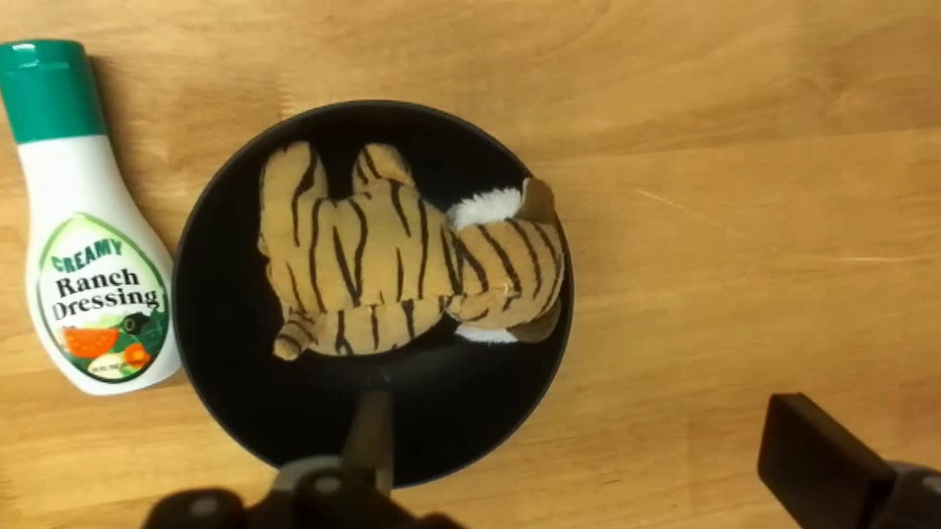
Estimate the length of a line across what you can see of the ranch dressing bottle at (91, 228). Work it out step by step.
True span ≈ 14.6 cm
Endpoints: (63, 41), (116, 394)
Span in pixels = sqrt((116 - 63)^2 + (394 - 41)^2) = 357 px
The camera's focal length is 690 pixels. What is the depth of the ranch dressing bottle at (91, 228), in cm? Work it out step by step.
Depth = focal length * true span / span in pixels = 690 * 14.6 / 357 = 28.2 cm
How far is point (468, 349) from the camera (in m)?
0.364
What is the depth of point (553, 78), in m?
0.344
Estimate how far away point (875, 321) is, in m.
0.419
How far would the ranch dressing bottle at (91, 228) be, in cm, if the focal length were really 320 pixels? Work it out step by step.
Depth = focal length * true span / span in pixels = 320 * 14.6 / 357 = 13.1 cm
